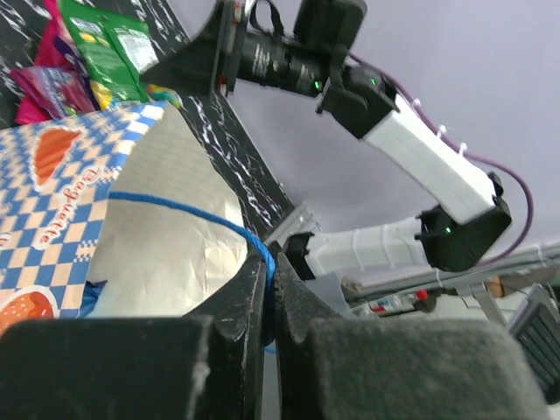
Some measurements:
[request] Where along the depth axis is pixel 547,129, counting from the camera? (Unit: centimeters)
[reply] Approx. 61.2 cm.
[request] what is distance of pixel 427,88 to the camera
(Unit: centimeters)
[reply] Approx. 67.0 cm.
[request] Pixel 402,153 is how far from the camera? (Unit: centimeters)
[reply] Approx. 41.9 cm.
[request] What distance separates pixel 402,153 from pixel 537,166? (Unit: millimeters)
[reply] Approx. 413 mm.
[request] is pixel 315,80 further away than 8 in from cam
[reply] Yes.
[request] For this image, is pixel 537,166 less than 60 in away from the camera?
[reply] Yes.
